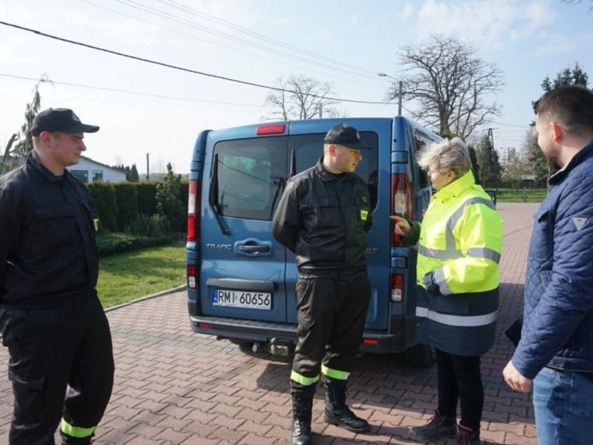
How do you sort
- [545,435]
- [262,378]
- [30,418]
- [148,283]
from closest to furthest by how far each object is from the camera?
1. [545,435]
2. [30,418]
3. [262,378]
4. [148,283]

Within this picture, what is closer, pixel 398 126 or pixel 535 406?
pixel 535 406

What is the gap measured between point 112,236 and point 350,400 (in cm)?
1068

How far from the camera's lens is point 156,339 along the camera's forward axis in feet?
19.8

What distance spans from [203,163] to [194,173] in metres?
0.12

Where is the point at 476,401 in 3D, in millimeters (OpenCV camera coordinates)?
(1088, 1083, 3159)

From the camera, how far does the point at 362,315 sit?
3579mm

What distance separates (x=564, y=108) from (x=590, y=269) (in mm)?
607

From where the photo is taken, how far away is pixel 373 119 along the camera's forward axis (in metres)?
4.04

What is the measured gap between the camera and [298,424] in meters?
3.48

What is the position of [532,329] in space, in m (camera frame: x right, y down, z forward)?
(0.83, 0.38, 1.84)

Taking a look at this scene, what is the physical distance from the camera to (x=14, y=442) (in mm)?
2656

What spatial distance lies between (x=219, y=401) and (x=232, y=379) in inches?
19.6

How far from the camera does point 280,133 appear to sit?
14.0ft

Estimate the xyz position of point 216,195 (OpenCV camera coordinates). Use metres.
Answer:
(-0.68, -0.23, 4.51)

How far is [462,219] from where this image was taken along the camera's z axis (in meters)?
3.01

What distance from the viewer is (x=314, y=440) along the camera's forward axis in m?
3.54

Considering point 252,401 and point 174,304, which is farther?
point 174,304

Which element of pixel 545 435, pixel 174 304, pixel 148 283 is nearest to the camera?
pixel 545 435

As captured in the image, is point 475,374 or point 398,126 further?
point 398,126

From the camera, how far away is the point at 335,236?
3422mm

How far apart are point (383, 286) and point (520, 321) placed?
1.62 meters

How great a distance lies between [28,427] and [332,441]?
184 centimetres
